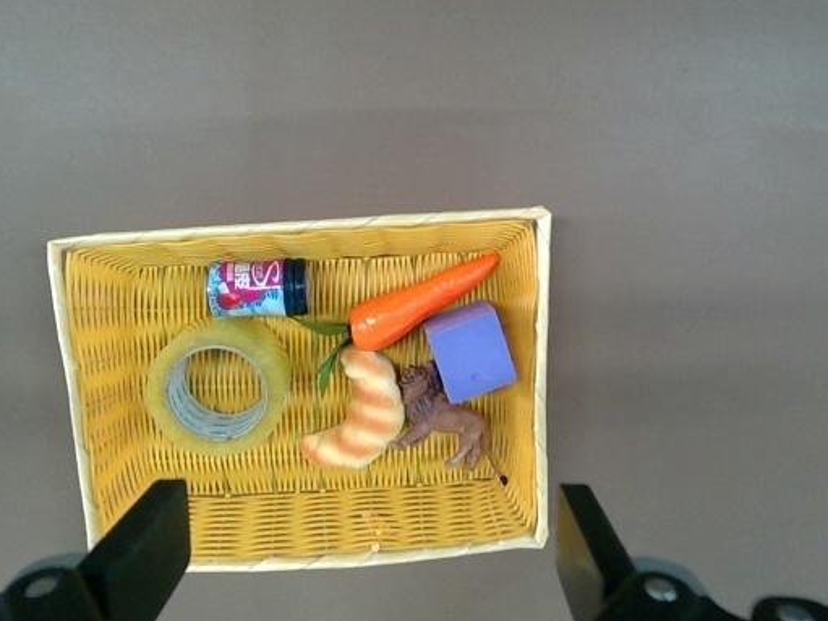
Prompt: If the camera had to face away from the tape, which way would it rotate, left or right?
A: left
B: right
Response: B

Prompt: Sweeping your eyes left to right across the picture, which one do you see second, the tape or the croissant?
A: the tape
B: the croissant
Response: B

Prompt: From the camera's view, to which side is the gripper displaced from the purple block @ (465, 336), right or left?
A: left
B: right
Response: A

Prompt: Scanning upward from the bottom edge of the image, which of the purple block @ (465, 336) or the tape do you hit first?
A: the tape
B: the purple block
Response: A

